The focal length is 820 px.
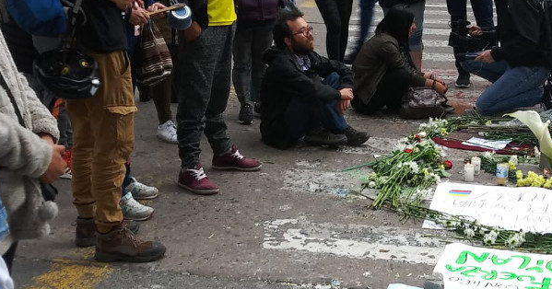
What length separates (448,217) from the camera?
15.6ft

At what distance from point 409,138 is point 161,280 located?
2.85 metres

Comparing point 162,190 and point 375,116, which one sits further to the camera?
point 375,116

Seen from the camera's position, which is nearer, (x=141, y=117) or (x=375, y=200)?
(x=375, y=200)

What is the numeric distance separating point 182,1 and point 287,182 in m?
1.39

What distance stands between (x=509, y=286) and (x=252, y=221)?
1.67 m

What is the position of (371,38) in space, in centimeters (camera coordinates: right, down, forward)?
(86, -96, 735)

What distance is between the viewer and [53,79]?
3746mm

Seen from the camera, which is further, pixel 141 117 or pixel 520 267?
pixel 141 117

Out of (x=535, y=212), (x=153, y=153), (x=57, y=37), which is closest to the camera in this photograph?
(x=57, y=37)

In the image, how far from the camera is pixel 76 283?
4139mm

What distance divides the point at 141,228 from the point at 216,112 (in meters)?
1.14

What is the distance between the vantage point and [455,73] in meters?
8.90

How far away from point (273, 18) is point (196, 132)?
5.69 ft

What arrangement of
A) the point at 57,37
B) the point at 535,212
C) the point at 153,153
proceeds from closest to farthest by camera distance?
the point at 57,37 → the point at 535,212 → the point at 153,153

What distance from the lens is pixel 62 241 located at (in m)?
4.67

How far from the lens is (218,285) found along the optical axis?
4.06 metres

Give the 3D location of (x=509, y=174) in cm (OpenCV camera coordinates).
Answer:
(160, 21, 553)

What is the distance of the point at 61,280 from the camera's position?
165 inches

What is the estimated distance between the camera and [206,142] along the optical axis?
260 inches

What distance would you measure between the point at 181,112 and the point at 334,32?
2.90 m

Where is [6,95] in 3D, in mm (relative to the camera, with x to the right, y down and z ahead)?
(-703, -130, 2256)

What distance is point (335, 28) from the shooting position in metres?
7.84
